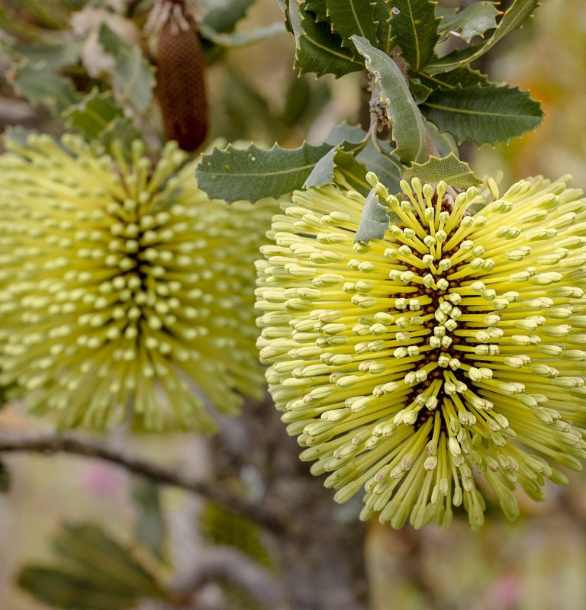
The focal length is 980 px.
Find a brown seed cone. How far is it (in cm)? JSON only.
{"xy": [181, 86], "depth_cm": 36.5}
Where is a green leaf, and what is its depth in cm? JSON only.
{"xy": [257, 171], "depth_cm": 30.1}
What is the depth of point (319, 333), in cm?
27.8
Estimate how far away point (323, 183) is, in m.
0.28
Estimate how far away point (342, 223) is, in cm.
28.3
